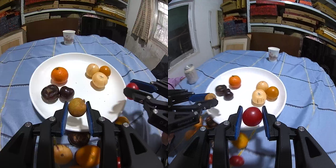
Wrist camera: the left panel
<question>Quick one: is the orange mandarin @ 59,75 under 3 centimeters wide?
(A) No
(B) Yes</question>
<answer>A</answer>
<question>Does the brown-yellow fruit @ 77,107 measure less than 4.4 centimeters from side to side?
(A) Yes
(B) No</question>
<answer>A</answer>
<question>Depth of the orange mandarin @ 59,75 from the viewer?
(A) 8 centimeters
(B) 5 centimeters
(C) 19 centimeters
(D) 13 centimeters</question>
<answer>C</answer>
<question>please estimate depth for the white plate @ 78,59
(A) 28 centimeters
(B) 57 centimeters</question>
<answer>A</answer>
